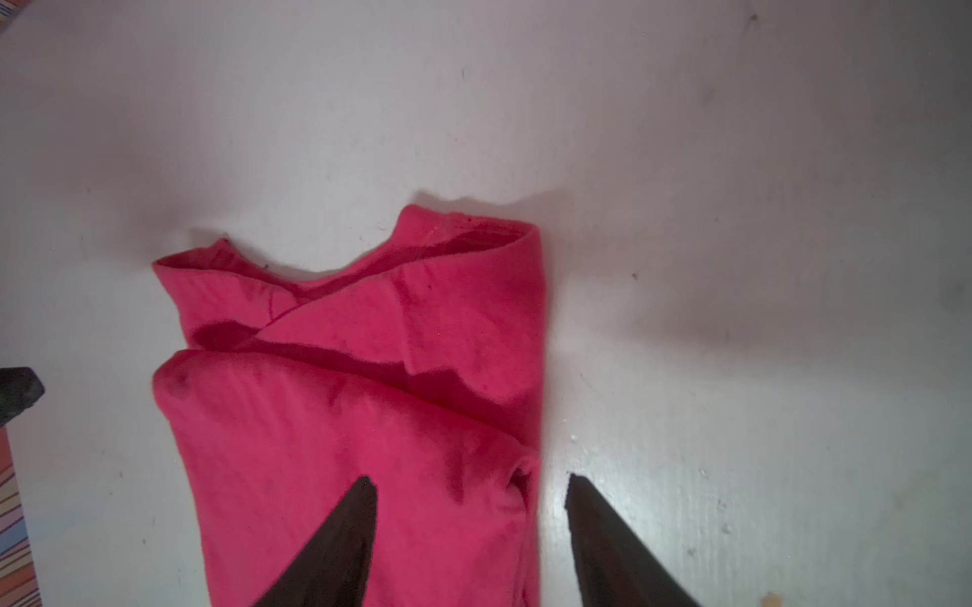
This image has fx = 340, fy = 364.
the cloth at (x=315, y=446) distance along gripper axis ... 63 mm
the cloth left/right from fingers ... 76 mm left
